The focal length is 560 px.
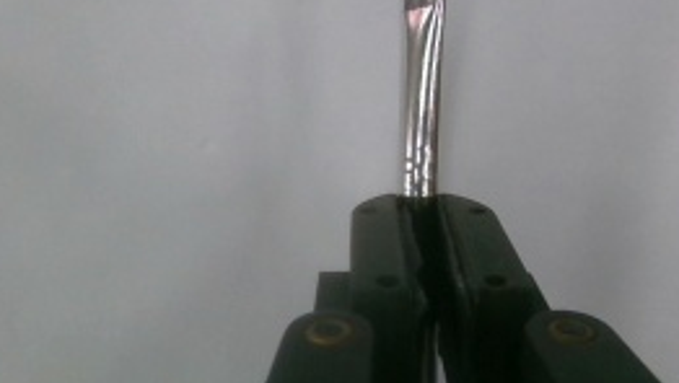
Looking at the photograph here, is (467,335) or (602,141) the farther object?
(602,141)

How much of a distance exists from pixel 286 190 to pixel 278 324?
0.034 metres

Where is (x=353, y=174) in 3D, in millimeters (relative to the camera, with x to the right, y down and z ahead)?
(4, -4, 147)

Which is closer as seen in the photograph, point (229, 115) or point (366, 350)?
point (366, 350)

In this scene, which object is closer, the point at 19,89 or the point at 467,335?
the point at 467,335

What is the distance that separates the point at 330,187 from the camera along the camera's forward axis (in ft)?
0.479

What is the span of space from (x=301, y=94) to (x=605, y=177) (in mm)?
85

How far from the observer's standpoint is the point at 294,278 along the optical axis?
140mm

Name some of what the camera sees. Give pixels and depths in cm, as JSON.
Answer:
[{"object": "brush", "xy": [421, 91], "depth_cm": 12.2}]

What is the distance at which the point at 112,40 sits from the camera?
153 millimetres

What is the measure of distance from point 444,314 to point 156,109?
9.7 cm

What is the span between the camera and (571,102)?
0.508 feet

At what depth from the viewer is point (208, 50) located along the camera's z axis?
15.3cm

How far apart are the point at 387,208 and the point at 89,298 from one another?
0.079m

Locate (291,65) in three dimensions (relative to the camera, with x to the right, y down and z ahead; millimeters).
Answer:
(-13, -34, 153)

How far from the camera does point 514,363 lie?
0.253 feet

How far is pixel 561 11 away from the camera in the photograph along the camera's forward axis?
0.161 meters

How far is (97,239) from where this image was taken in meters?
0.140
